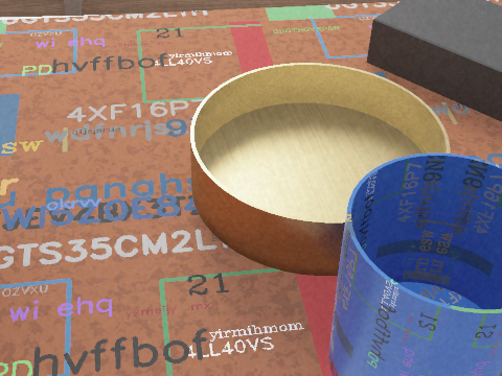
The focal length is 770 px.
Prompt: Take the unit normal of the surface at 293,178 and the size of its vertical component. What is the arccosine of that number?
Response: 0 degrees

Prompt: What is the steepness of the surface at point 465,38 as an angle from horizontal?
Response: 0 degrees

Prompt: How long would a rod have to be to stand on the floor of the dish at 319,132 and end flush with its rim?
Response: 2.2 cm

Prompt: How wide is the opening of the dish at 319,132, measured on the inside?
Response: 10.4 cm

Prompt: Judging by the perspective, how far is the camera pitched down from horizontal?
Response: 42 degrees

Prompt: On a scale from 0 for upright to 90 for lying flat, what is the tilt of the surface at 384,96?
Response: 0 degrees

